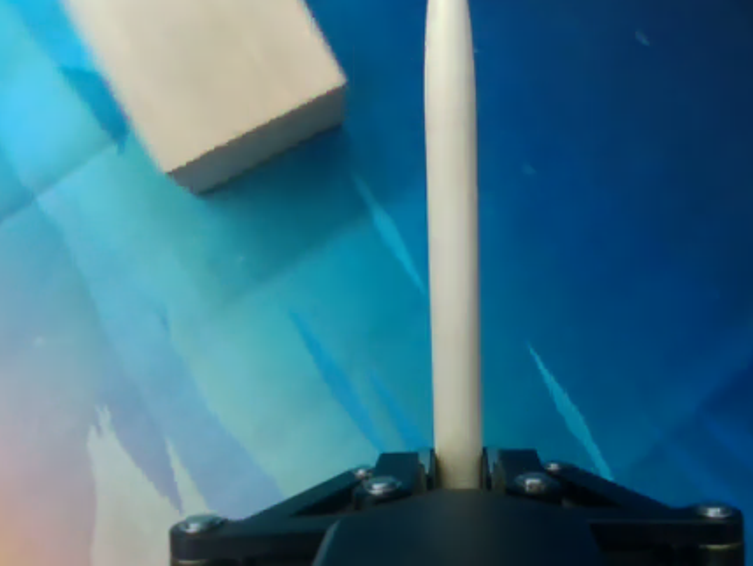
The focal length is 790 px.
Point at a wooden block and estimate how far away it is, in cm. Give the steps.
Position in the image: (192, 18)
Opposite edges: (117, 100), (304, 3)
Size in pixels = √((304 - 117)² + (100 - 3)²) = 211 px
Real size ≈ 6.1 cm
Distance from the camera = focal length × real size / size in pixels = 790 × 6.1 / 211 = 22.8 cm
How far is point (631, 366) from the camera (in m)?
0.31
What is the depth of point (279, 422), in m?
0.30
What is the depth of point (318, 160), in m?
0.29
